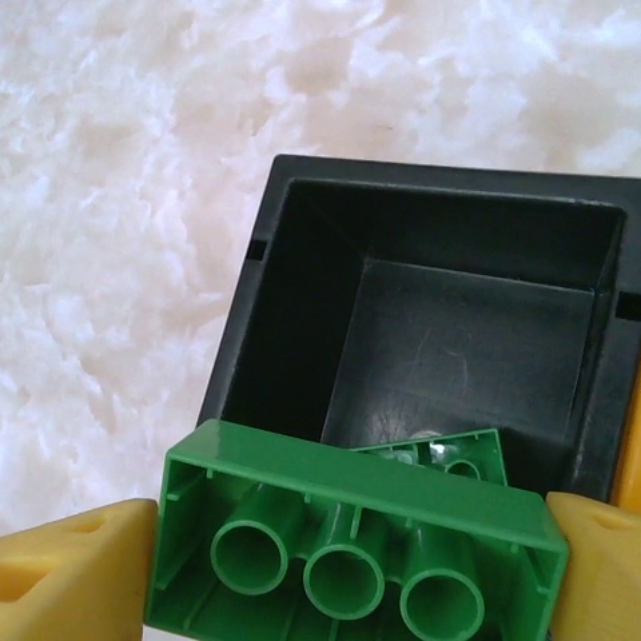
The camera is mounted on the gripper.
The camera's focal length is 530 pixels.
Taken left-right from the claw, the black bin seen at (452, 180) is located 3.4cm right.
The approach-axis offset between the TCP and the black bin seen at (452, 180) is 9.8cm.
